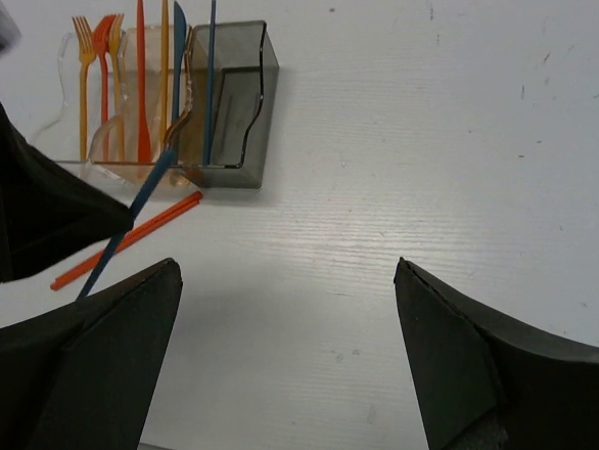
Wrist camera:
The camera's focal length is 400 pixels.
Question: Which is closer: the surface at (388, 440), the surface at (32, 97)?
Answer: The surface at (388, 440).

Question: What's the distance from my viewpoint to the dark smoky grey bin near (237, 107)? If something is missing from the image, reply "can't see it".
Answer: 17.4 inches.

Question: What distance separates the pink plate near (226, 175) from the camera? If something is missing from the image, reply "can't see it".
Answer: can't see it

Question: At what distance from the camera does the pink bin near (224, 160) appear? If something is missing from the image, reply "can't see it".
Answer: can't see it

